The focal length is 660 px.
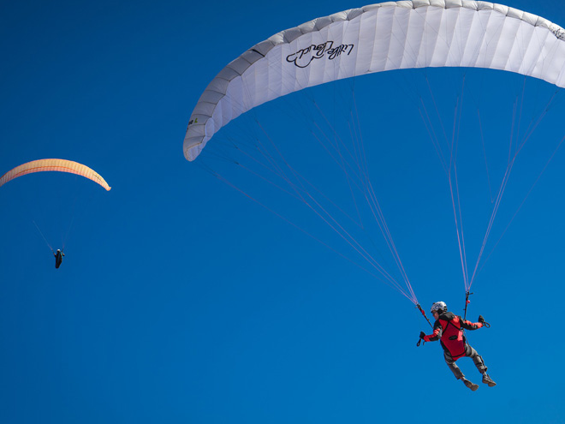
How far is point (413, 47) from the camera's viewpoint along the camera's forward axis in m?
13.6

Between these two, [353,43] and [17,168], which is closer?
[353,43]

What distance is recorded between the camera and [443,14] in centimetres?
1310

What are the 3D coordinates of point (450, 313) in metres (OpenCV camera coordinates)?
(3.22, 1.95, 12.53)

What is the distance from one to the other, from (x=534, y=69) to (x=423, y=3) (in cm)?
394

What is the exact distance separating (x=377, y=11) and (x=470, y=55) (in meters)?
2.84

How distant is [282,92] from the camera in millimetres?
13636

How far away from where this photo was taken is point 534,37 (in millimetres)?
14037

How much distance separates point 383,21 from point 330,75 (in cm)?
158

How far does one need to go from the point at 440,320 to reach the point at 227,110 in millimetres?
5865

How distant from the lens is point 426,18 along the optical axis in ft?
42.9

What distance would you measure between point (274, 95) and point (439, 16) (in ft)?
12.1

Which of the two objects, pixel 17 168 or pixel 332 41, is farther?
pixel 17 168

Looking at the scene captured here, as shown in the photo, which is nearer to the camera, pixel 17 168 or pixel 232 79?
pixel 232 79

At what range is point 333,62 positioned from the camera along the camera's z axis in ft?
44.1

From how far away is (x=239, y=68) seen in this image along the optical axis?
12478 mm

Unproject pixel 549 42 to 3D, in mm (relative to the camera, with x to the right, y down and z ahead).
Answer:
(5847, -3718, 14280)

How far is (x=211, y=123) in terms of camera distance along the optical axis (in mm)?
12884

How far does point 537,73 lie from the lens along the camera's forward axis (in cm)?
1513

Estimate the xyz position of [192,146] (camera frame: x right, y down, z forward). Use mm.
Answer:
(-1780, -1300, 12972)

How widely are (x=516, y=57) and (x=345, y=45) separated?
4239 millimetres
